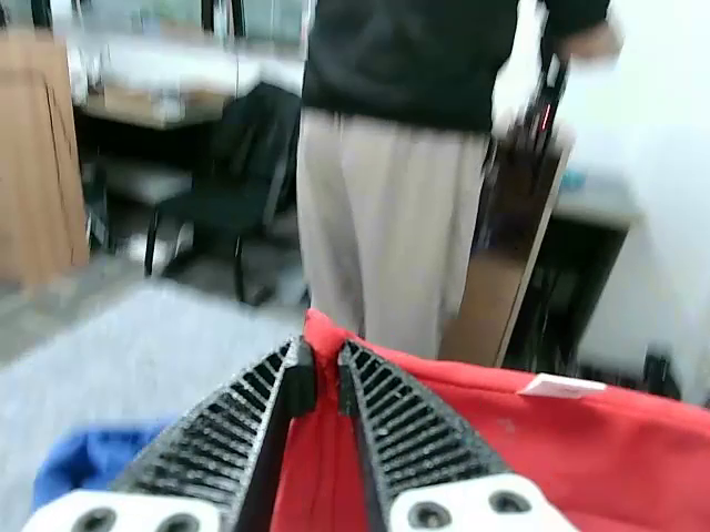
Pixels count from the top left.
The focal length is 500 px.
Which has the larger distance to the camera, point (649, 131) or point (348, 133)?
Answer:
Point (649, 131).
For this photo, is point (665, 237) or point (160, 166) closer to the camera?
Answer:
Point (665, 237).
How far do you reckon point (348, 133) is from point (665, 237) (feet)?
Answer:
3.4 ft.
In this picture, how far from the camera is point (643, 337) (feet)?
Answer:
4.7 ft.
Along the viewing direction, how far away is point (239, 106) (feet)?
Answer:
6.6 ft.
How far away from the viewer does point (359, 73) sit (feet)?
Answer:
2.3 ft.
